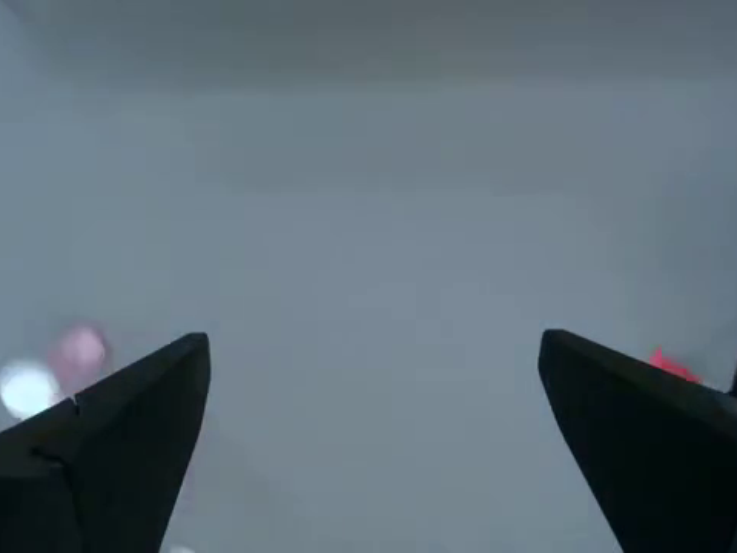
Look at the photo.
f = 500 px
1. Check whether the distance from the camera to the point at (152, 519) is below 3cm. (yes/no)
No.
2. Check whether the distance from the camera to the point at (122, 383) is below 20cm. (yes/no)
Yes.
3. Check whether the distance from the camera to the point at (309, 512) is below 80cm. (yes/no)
Yes.
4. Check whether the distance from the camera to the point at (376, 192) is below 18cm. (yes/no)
No.
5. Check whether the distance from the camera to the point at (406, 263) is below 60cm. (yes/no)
Yes.
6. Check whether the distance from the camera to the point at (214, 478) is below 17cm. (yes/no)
No.
